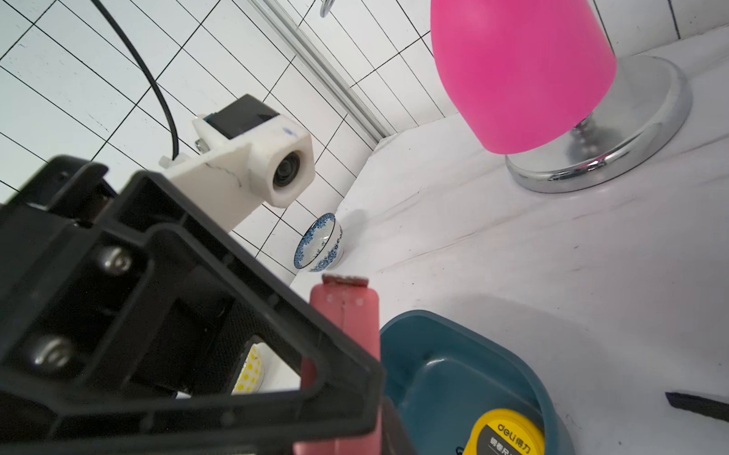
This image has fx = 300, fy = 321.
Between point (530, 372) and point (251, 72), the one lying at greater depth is point (251, 72).
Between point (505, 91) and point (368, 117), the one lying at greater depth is point (368, 117).
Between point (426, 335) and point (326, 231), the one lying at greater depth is point (326, 231).
